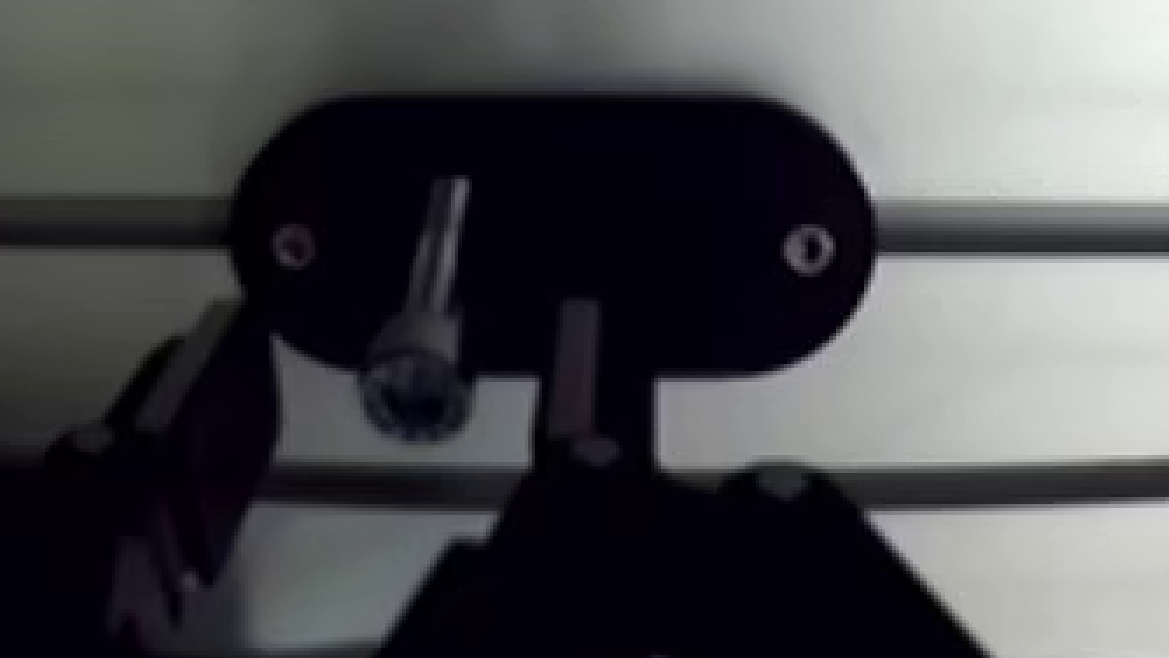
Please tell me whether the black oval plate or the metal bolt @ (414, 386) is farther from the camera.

black oval plate

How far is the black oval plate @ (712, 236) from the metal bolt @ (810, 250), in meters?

0.016

